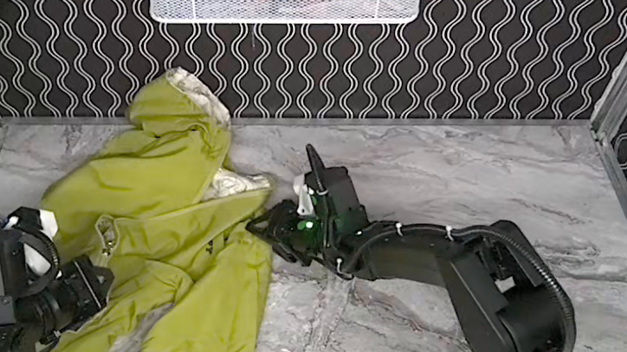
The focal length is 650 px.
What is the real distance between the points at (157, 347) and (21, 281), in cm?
28.5
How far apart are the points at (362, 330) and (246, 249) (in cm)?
21.6
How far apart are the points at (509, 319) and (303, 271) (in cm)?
45.0
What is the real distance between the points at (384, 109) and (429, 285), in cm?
59.7
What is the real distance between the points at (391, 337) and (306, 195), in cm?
25.6
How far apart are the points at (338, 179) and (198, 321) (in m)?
0.279
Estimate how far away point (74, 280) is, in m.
0.716
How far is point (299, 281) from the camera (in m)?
1.011
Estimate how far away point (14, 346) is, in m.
0.579
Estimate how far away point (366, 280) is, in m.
0.827
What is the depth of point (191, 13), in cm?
92.2
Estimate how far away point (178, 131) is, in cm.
111.5
